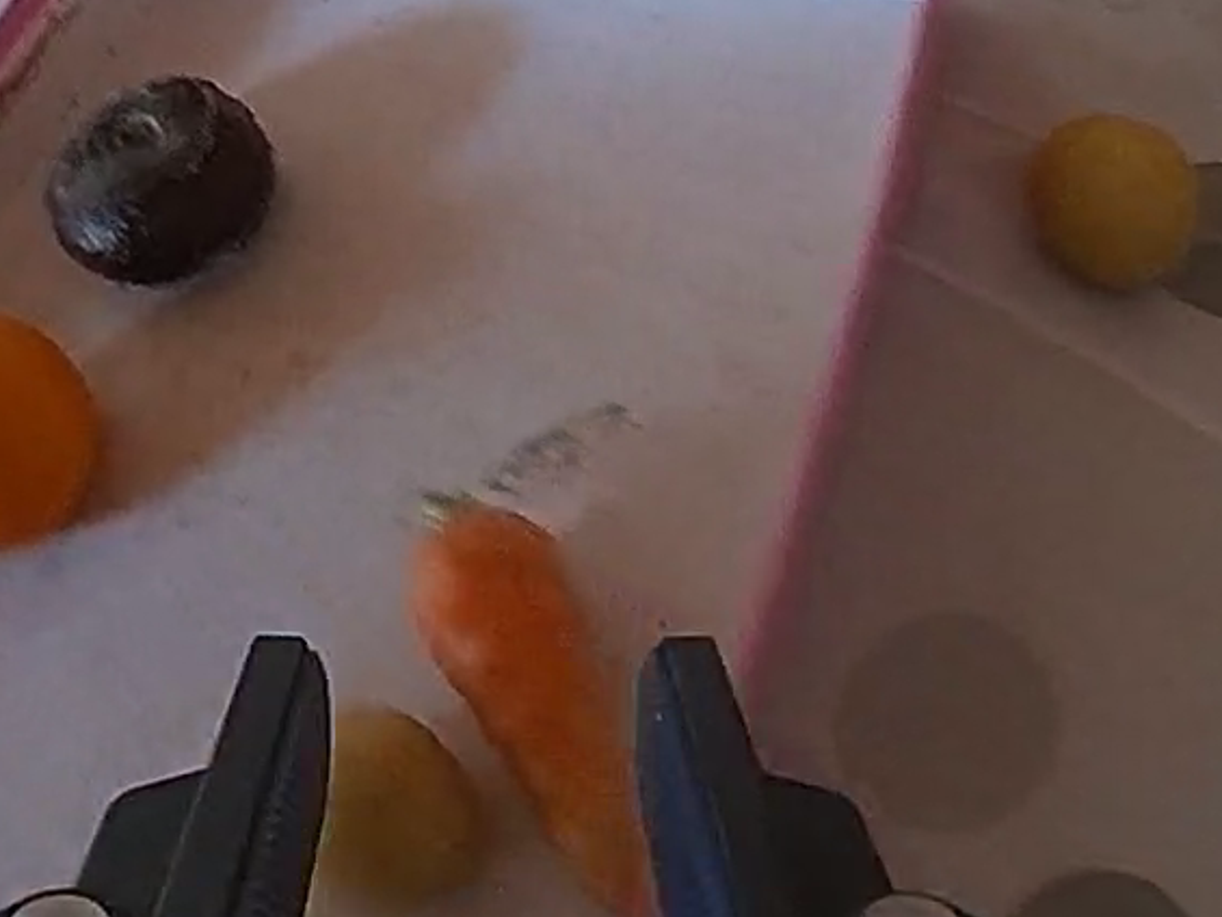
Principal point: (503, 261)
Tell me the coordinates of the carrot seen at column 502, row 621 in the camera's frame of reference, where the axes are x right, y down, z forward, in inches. (0.1, 1.5, 6.7)
